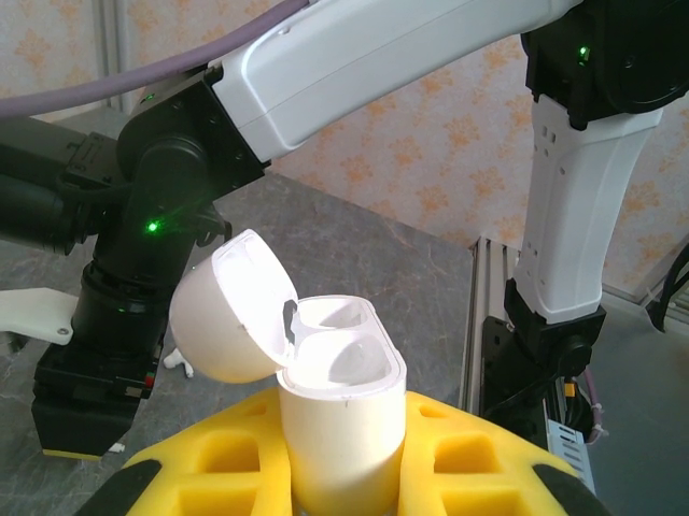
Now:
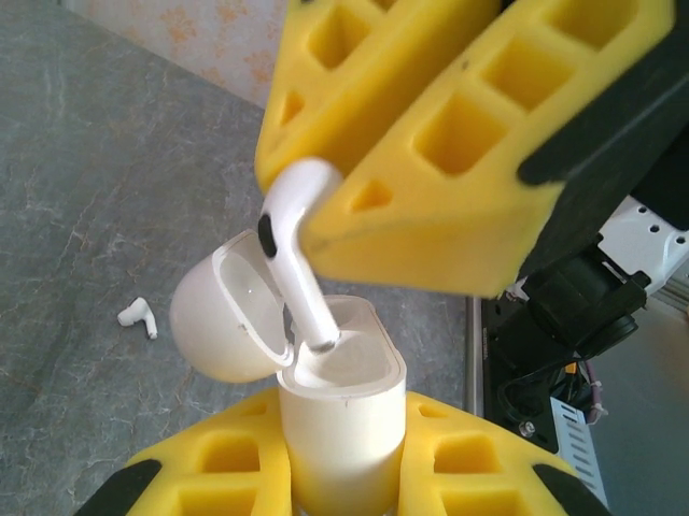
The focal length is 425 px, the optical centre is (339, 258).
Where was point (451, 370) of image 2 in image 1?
[448, 397]
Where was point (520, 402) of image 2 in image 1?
[510, 424]
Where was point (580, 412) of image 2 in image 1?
[580, 433]
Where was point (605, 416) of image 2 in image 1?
[605, 436]
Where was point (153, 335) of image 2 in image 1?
[190, 375]
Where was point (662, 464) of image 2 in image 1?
[668, 484]
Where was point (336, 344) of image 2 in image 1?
moved
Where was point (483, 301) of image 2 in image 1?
[485, 332]
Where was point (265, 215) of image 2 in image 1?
moved
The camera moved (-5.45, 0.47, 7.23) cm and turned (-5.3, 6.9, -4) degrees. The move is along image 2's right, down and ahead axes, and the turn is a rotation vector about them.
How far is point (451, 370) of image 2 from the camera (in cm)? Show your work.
In image 1: (448, 397)
Lens distortion: small
Without the rotation = (448, 397) rotated by (5.3, -6.9, 4) degrees = (385, 357)
Shift in x = 385 - 451 = -66 px
Pixels from centre = 385 - 339 = 46 px
Depth = (focal length · move right - pixels from centre · move ahead) / shift = (425 · (-5.45) - 46 · 7.23) / (-66) = (-2316.25 - 332.58) / (-66) = -2648.83 / (-66) = 40.1 cm
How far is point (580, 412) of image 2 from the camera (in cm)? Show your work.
In image 1: (580, 433)
Lens distortion: small
Without the rotation = (580, 433) rotated by (5.3, -6.9, 4) degrees = (500, 394)
Shift in x = 500 - 580 = -80 px
Pixels from centre = 500 - 339 = 161 px
Depth = (focal length · move right - pixels from centre · move ahead) / shift = (425 · (-5.45) - 161 · 7.23) / (-80) = (-2316.25 - 1164.03) / (-80) = -3480.28 / (-80) = 43.5 cm
